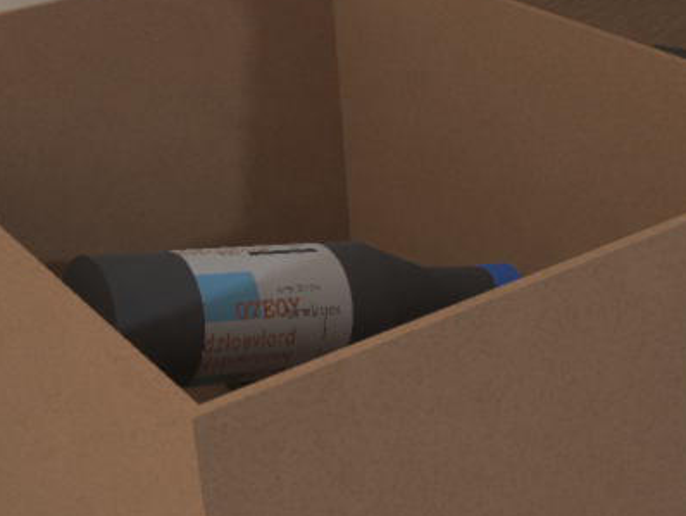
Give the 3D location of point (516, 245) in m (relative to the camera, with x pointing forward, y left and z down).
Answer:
(0.761, -0.092, -0.006)

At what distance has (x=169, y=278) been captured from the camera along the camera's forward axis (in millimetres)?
604

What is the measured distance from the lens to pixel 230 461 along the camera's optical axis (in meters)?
0.405

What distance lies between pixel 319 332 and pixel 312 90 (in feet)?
0.846

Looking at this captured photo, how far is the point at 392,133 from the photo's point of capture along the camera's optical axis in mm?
835

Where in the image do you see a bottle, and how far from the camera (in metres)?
(264, 302), 0.622 metres

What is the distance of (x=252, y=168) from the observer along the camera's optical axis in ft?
2.809

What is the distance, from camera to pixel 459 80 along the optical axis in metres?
0.760

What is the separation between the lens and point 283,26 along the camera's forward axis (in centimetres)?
83.4

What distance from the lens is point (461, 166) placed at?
78.3 cm

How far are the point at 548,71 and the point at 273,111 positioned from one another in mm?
211

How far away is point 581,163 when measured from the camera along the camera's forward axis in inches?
27.28

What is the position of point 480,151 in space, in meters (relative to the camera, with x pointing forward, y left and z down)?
(0.764, -0.073, -0.057)
